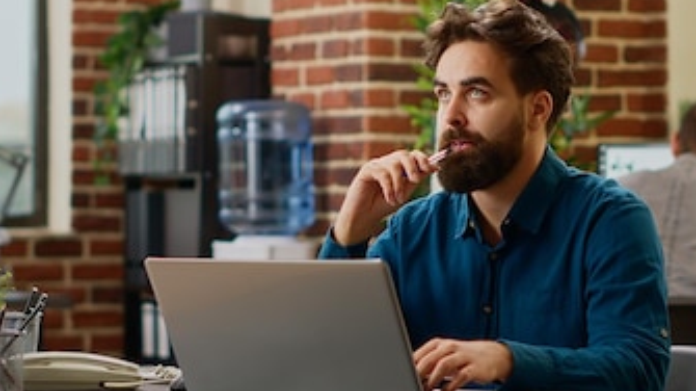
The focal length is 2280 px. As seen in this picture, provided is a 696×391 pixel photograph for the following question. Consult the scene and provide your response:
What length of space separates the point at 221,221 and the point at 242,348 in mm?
4040

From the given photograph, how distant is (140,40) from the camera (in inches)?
286

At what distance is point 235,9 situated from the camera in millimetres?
7222

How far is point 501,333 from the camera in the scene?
3322 millimetres

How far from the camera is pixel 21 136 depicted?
771 cm

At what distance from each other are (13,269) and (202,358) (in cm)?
469

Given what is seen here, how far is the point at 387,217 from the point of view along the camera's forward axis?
138 inches

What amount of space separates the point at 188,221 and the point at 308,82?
65cm

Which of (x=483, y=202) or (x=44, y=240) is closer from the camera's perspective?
(x=483, y=202)

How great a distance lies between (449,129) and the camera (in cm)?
336

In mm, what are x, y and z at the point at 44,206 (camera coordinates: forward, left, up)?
(7692, 1023, -39)

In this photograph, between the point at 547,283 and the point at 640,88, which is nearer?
the point at 547,283

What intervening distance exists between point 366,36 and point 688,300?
135 cm

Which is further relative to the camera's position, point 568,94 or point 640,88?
point 640,88

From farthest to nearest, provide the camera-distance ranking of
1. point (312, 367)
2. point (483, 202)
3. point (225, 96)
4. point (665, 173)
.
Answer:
point (225, 96), point (665, 173), point (483, 202), point (312, 367)

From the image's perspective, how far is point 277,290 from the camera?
110 inches

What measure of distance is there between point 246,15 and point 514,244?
3.84m

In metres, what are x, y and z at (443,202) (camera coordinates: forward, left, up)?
(3.49, -0.15, -0.01)

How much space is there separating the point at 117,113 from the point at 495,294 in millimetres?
4099

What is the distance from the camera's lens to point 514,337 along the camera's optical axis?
10.9ft

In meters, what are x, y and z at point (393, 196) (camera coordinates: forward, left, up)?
(3.38, -0.07, 0.00)

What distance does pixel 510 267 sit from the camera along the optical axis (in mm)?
3325

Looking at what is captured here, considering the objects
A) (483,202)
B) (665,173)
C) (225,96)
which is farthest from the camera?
(225,96)
